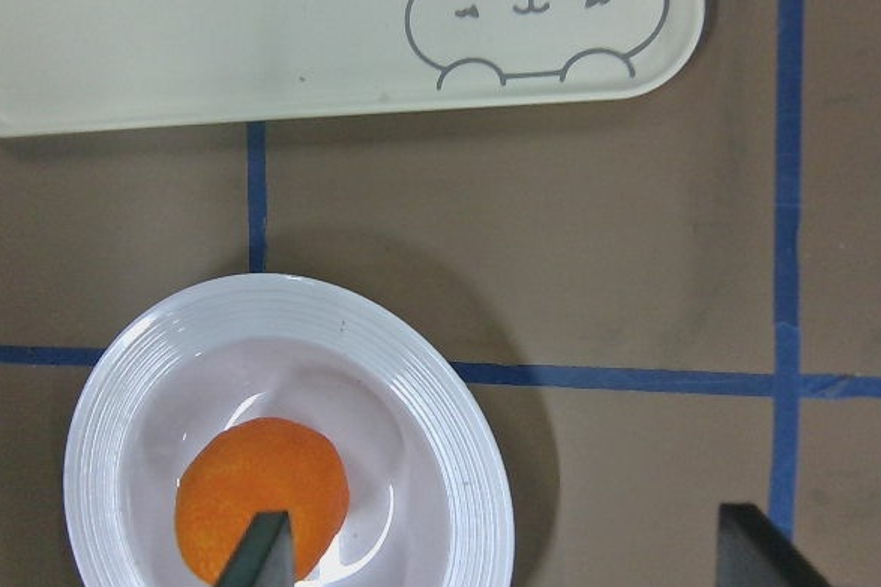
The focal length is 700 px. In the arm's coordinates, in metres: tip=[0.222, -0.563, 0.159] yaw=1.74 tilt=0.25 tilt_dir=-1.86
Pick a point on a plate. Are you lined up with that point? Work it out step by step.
Plate: pixel (240, 347)
Spot straight below the gripper: (558, 396)
Offset right in the picture ≈ -0.144 m
Offset up in the picture ≈ 0.025 m
Picture right, in the arm's axes = (cos(yaw), sin(yaw)) = (cos(1.74), sin(1.74)) = (-0.168, 0.986)
Picture up, in the arm's axes = (-sin(yaw), cos(yaw)) = (-0.986, -0.168)
Move = offset right × picture right + offset up × picture up = -0.144 × (-0.168, 0.986) + 0.025 × (-0.986, -0.168) = (0.000, -0.146) m
New position = tip + move = (0.222, -0.563) + (0.000, -0.146) = (0.222, -0.709) m
Length of the move = √(0.000² + (-0.146)²) = 0.146 m
Lined up (within 0.02 m)? 0.146 ≥ 0.02, so no
